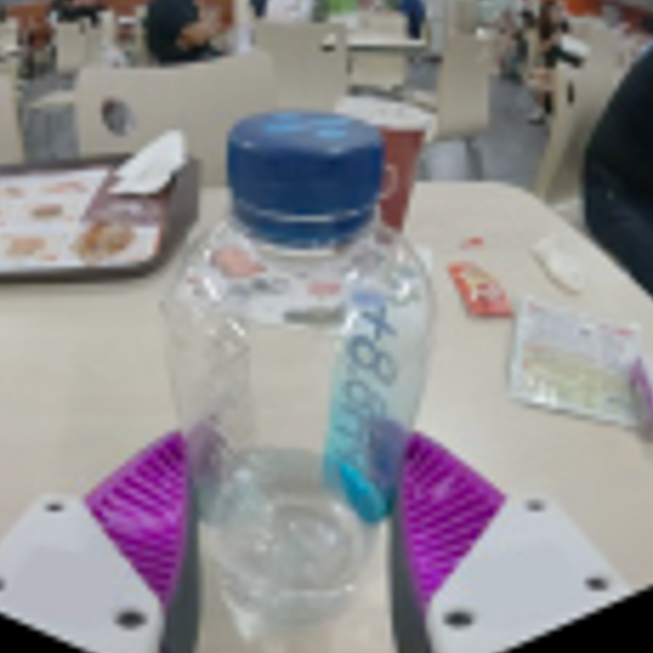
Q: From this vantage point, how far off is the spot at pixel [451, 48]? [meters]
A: 1.592 meters
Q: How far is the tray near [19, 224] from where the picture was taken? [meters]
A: 0.451 meters
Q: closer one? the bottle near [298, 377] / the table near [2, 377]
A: The bottle
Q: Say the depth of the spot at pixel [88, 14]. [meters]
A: 2.743 meters
